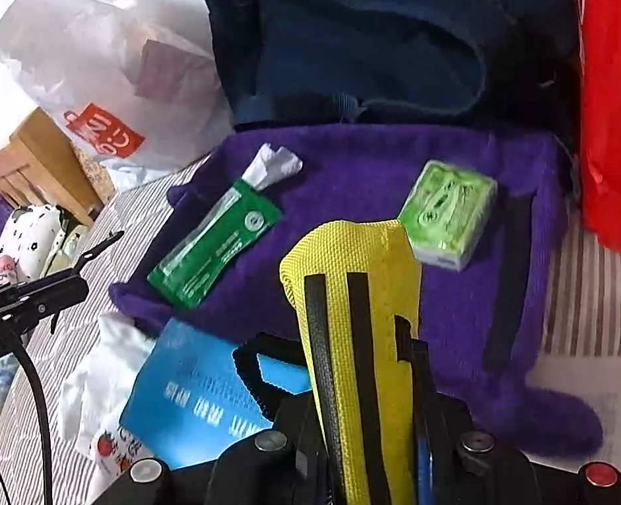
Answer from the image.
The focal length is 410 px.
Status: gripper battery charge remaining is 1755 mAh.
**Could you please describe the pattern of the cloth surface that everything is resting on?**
The items are resting on a cloth surface with a striped pattern.

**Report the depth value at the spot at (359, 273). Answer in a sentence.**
That's 87 mm.

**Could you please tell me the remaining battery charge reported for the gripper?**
The gripper's remaining battery charge is 1755 mAh.

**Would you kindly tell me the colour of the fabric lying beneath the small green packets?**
The fabric is purple.

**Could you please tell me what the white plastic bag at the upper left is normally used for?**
Carrying items

